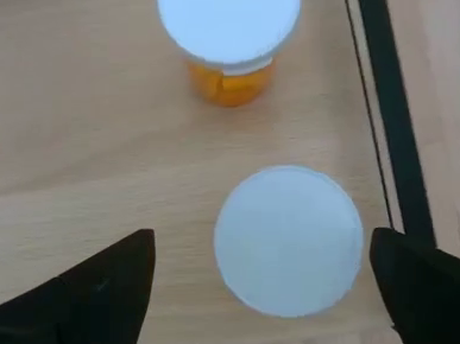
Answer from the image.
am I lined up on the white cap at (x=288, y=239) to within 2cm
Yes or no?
yes
